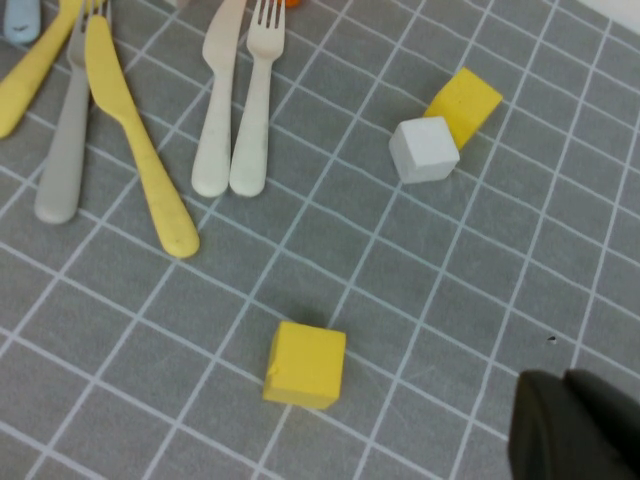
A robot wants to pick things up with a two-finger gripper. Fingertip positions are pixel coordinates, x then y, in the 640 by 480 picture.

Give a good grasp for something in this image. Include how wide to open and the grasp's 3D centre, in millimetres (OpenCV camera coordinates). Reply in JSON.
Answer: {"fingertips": [[406, 110], [466, 166]], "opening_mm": 58, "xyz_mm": [83, -81, 427]}

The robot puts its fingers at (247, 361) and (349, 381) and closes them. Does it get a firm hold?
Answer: Yes

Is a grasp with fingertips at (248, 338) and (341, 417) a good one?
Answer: Yes

